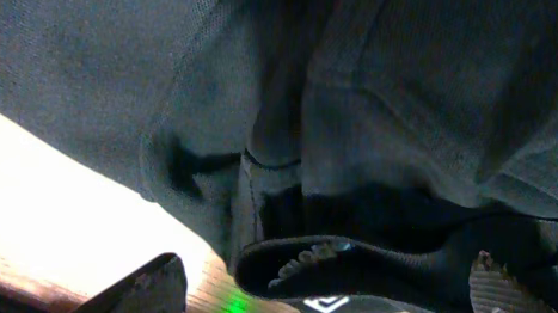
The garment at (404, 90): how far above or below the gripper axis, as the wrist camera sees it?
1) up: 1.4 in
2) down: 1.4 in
1) up: 1.4 in
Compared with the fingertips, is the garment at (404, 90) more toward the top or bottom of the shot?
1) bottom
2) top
2) top
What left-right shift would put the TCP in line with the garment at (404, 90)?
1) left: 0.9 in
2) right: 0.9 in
2) right: 0.9 in
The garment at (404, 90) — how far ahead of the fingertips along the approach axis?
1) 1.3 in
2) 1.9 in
1) 1.3 in
